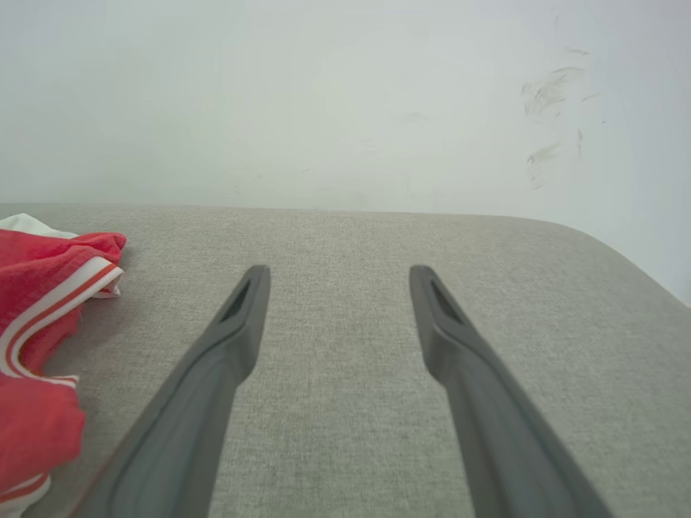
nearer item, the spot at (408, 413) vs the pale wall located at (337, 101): spot at (408, 413)
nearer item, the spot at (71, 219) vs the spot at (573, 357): spot at (573, 357)
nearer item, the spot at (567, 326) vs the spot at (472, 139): spot at (567, 326)
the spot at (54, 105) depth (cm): 46.9
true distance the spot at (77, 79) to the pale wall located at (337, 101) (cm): 36.1
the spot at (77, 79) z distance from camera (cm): 45.3
